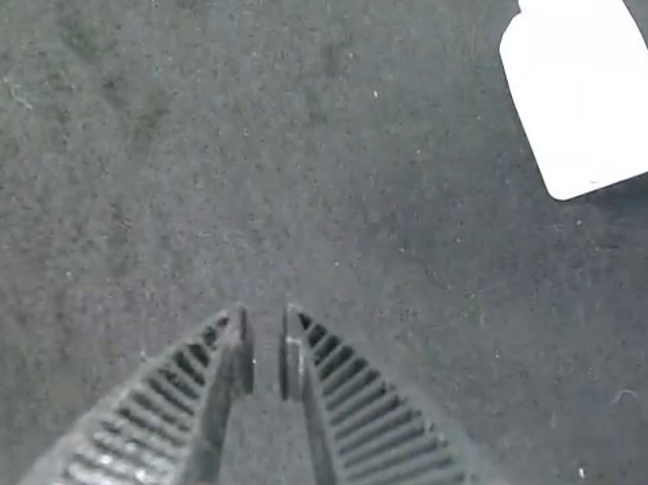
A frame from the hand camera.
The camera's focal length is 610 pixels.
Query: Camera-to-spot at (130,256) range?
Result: 18.0 centimeters
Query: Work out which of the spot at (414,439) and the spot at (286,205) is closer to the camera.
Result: The spot at (414,439)
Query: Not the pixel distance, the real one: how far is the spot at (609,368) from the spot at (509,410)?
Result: 2.8 centimeters
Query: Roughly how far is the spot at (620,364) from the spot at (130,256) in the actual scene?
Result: 13.8 centimeters
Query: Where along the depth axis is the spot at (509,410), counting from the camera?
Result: 16.4 centimeters
